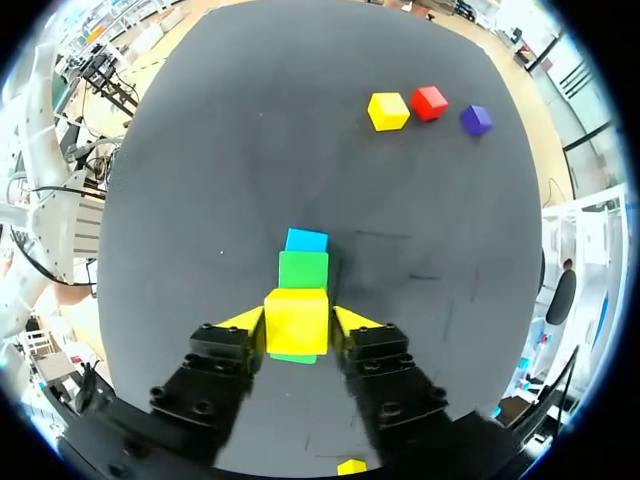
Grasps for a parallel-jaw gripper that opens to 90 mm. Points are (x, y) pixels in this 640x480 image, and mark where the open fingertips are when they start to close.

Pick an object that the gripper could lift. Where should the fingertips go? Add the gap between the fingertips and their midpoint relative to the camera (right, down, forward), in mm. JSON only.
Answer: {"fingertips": [[377, 90], [393, 145]], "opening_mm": 77, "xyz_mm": [82, -124, 187]}

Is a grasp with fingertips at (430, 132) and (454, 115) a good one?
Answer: No

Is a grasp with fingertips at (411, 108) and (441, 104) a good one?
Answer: Yes

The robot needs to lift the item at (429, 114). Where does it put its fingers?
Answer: [[408, 109], [447, 110]]

